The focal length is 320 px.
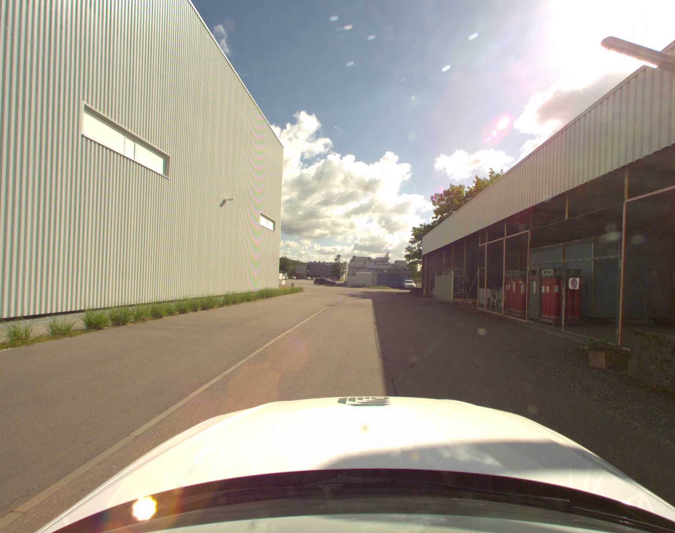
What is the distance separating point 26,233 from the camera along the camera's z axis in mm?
9014

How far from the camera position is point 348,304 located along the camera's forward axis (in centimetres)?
1954

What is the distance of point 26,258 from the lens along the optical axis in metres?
9.01

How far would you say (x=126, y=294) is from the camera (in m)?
12.5

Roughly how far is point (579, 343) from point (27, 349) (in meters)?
11.5

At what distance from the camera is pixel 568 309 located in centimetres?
961

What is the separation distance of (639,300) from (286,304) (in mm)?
15104

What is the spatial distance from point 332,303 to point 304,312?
5.79 metres

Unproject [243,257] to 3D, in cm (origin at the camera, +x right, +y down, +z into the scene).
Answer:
(-664, -60, 2336)

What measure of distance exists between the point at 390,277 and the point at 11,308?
53.8 meters

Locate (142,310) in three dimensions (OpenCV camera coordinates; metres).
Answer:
(-5.71, 1.31, 9.77)

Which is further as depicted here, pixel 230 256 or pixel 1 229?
pixel 230 256

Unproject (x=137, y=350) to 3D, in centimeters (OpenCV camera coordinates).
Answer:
(-397, 166, 657)

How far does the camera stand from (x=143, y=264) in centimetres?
1337

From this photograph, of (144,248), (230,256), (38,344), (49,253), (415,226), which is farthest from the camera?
(415,226)

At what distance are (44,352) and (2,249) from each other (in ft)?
13.6

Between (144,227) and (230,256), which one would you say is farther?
(230,256)

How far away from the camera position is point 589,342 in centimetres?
638

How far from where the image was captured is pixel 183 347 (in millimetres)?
6967

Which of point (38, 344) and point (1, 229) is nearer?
point (38, 344)

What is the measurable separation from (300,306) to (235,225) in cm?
807

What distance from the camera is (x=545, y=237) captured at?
2294cm

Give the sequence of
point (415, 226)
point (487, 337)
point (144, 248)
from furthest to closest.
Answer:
point (415, 226) → point (144, 248) → point (487, 337)
